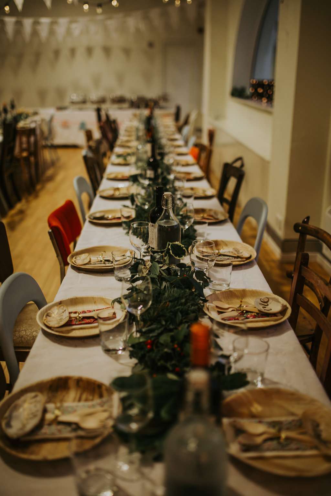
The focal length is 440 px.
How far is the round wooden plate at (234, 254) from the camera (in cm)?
209.8
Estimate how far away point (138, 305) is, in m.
1.266
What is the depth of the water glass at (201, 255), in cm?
162.7
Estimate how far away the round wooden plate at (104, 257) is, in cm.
197.6
